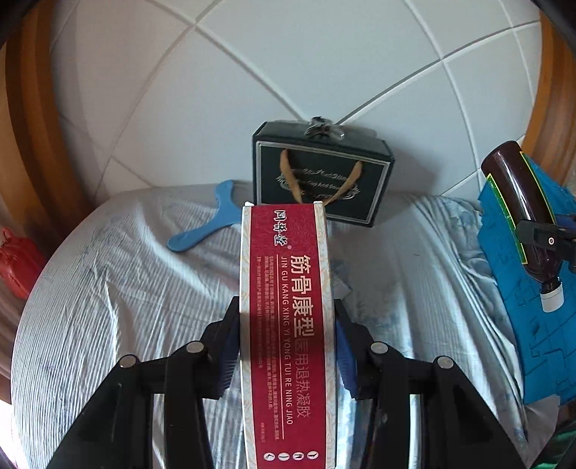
Any idea how far the dark green gift bag at [323, 178] is from the striped white cloth at [116, 291]? Write numbers in words.
forty-six centimetres

Any idea how far the spot at pixel [152, 135] is from the spot at pixel [314, 319]? Write numbers in words.
sixty centimetres

Any idea how far the long red box at [285, 261] is from the spot at pixel [198, 164]? Write numbers in words.
fifty-four centimetres

Any idea how far the spot at pixel [175, 140] is from the spot at pixel [475, 184]? Write numbers in words.
ninety-six centimetres

Any idea how far the spot at pixel [214, 223] is from the spot at pixel [311, 414]? Write numbers in words.
forty-four centimetres

Out of the long red box at [285, 261] and the dark green gift bag at [323, 178], which one is the farther away?
the dark green gift bag

Report the depth value at the spot at pixel [475, 184]. Write numbers in words.
sixty-one centimetres

